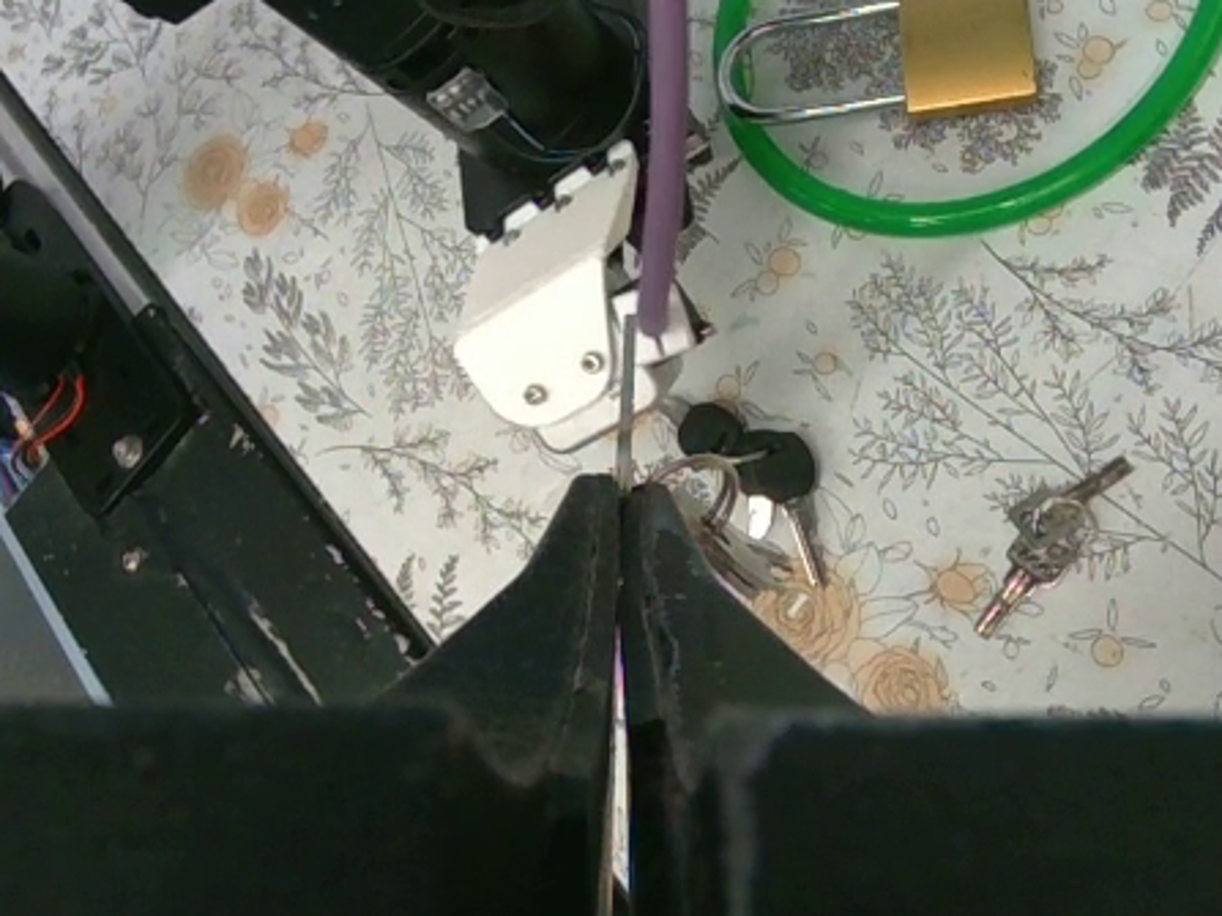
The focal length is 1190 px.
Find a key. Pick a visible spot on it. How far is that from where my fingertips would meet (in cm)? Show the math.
Where the fingertips would meet: pixel (625, 504), depth ≈ 14.9 cm
Key: pixel (1051, 520), depth ≈ 37.6 cm
Ahead = object depth − fingertip depth = 37.6 − 14.9 = 22.7 cm
Right of the fingertips ≈ 13.4 cm
Down from the fingertips ≈ 3.4 cm
Total distance = √(ahead² + right² + down²) = √(22.7² + 13.4² + 3.4²) = 26.6 cm
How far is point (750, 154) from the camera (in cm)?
44.7
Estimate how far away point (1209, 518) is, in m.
0.359
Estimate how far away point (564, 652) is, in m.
0.089
